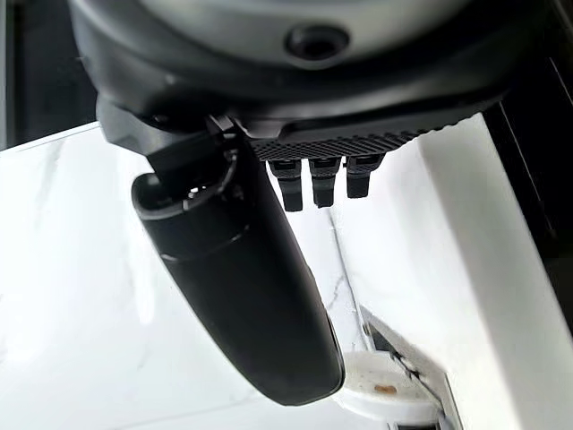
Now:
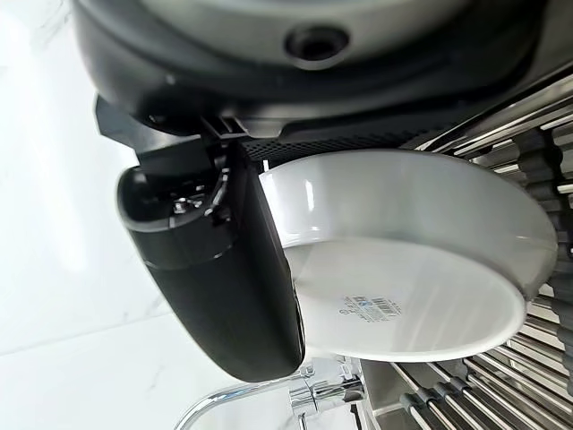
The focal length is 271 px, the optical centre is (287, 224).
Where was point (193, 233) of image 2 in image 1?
on the gripper
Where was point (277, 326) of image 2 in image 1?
on the gripper
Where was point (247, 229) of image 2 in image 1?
on the gripper
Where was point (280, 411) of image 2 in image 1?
out of view
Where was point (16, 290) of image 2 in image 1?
[164, 370]
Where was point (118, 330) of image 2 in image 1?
[228, 405]
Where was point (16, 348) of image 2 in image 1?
[159, 413]
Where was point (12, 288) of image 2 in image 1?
[162, 369]
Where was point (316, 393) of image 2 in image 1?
out of view
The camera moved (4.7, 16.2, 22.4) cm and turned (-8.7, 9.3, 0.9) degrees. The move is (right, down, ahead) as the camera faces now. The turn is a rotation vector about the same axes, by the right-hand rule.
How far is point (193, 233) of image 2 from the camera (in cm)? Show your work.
Same point in image 1: it moves with the camera, so can't triangulate
Estimated depth: about 5.8 cm
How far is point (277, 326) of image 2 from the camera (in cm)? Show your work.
Same point in image 1: it moves with the camera, so can't triangulate
Estimated depth: about 8.0 cm
